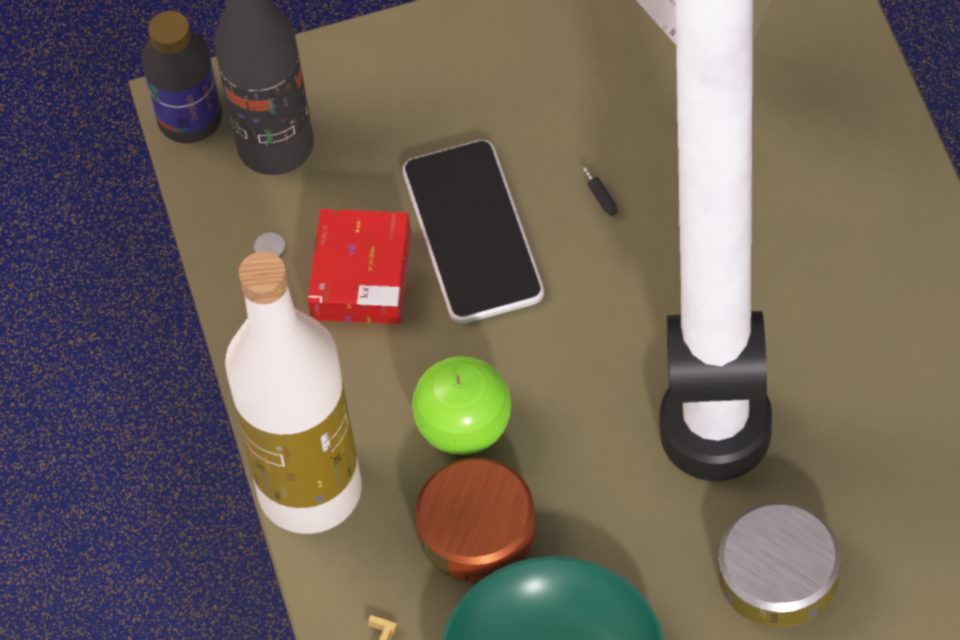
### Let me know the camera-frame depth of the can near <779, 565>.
228 centimetres

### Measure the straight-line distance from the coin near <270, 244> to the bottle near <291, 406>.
31 centimetres

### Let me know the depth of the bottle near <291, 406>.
220 centimetres

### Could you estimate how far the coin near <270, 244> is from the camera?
248 centimetres

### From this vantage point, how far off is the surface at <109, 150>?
354 centimetres

